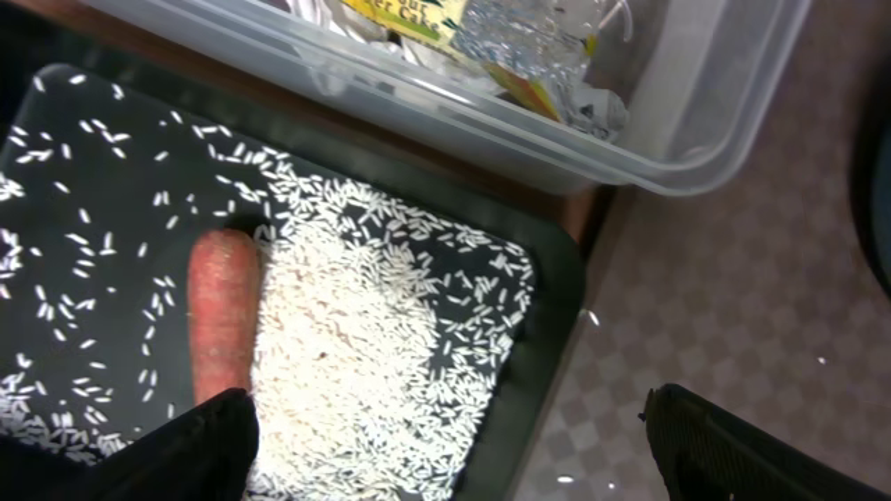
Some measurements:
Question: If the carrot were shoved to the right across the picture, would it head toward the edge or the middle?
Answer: the middle

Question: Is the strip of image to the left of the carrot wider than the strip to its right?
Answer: no

